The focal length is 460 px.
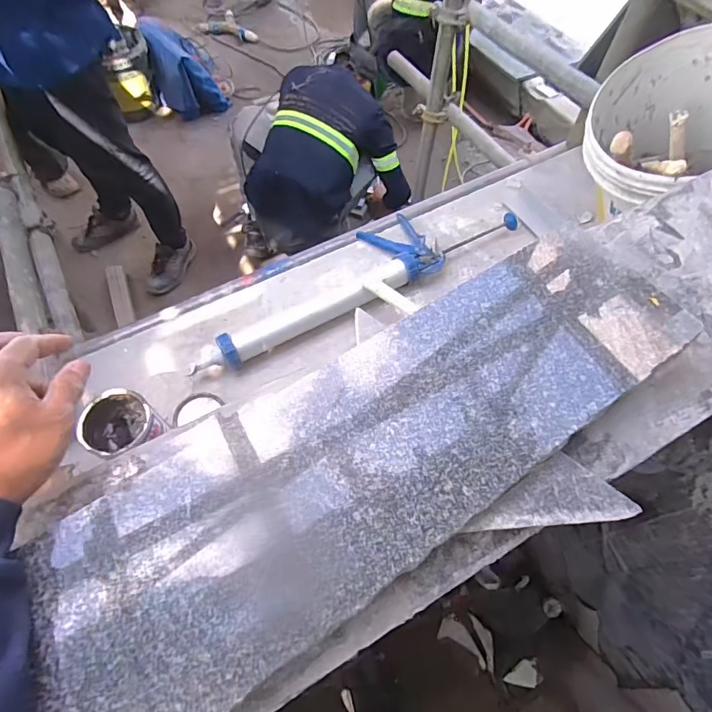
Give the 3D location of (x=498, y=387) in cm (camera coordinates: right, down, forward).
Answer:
(10.9, 2.4, 35.6)

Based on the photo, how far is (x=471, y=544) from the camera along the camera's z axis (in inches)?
13.20

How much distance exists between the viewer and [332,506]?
1.013ft

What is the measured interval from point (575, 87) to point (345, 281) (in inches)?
26.57

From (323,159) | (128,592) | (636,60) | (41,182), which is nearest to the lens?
(128,592)

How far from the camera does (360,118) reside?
1.48 metres

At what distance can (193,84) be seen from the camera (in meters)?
2.10

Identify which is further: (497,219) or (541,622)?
(541,622)

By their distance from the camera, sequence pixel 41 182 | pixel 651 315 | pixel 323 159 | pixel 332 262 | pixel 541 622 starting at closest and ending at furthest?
pixel 651 315, pixel 332 262, pixel 541 622, pixel 323 159, pixel 41 182

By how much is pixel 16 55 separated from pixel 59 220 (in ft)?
2.90

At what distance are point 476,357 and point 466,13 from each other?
3.872 feet

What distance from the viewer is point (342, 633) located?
0.30 metres

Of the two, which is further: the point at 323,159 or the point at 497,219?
the point at 323,159

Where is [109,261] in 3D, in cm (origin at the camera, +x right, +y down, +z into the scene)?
(-101.9, -38.9, 191.5)

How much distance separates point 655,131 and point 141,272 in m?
1.75

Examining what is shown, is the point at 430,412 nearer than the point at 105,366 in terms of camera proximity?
Yes

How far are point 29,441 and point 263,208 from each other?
52.47 inches

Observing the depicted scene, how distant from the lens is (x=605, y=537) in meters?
0.94

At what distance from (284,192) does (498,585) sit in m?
1.28

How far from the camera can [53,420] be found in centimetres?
30.9

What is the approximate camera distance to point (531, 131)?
2077 mm

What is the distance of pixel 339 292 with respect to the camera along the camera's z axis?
2.836ft

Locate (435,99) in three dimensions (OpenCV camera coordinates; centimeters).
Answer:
(23.3, -75.1, 135.7)
